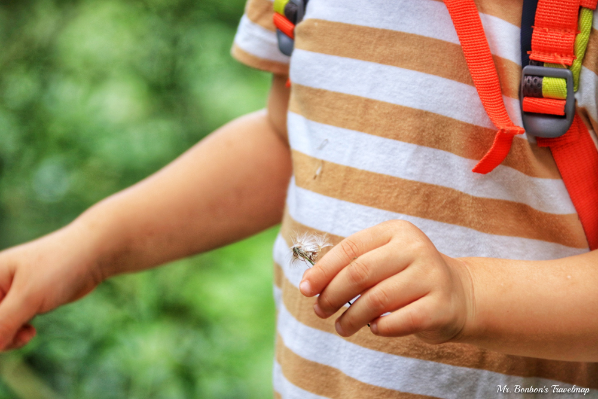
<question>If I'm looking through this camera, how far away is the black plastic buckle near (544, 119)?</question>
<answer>39.7cm</answer>
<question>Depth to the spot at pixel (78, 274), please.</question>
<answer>51.3cm</answer>
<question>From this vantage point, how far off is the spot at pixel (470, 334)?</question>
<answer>36.9cm</answer>
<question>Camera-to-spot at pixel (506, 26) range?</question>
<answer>41.0cm</answer>
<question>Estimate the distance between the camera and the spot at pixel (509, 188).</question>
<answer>42.1cm</answer>
